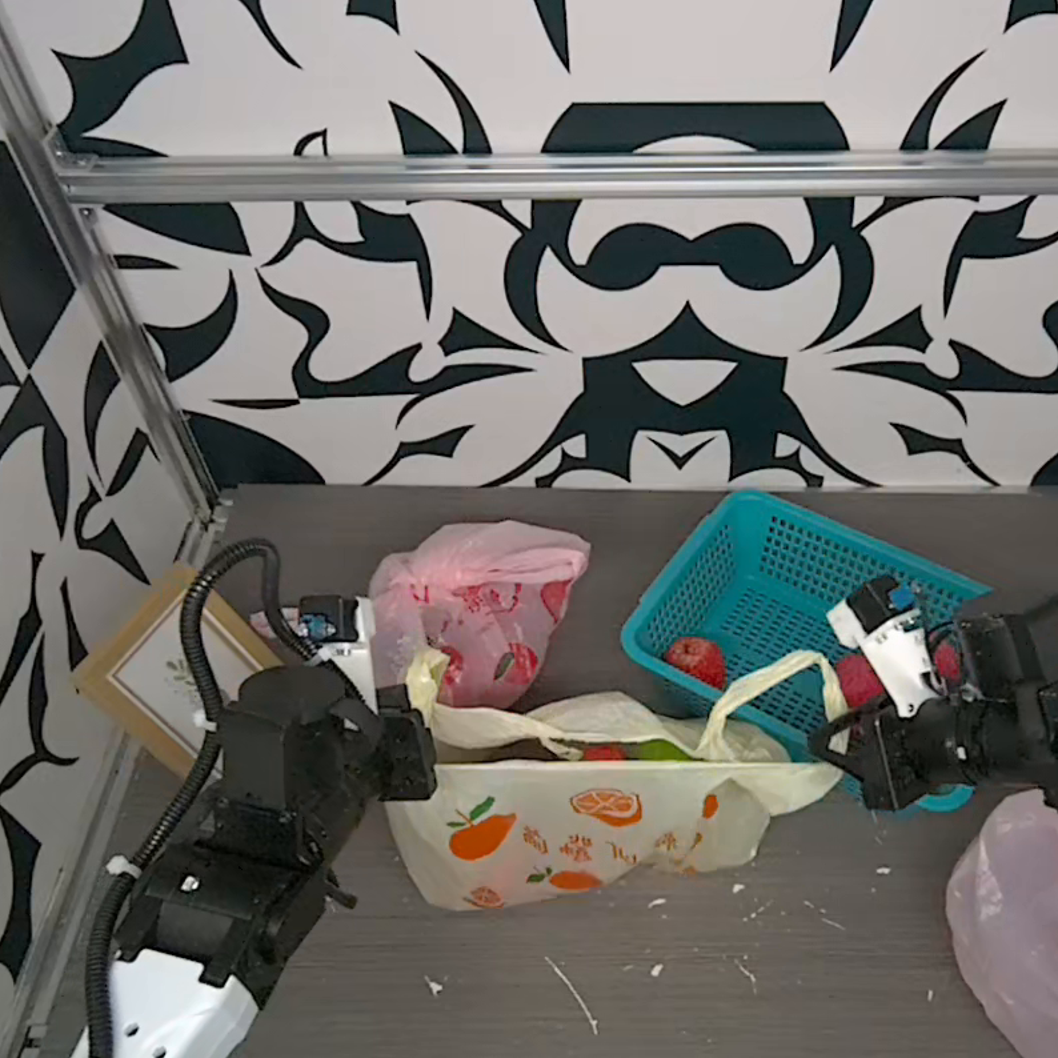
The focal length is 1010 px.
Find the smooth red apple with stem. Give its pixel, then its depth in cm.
(689, 654), 100.9 cm
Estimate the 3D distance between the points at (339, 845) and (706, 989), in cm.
40.3
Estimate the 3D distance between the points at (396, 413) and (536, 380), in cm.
17.3
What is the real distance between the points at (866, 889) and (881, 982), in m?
0.083
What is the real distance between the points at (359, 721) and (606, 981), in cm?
35.8
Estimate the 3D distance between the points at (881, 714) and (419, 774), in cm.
30.5
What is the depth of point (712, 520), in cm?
106.6
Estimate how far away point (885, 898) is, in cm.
92.0
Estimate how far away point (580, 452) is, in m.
1.230
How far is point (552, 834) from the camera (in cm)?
79.8
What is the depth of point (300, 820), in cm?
54.9
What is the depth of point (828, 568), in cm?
108.4
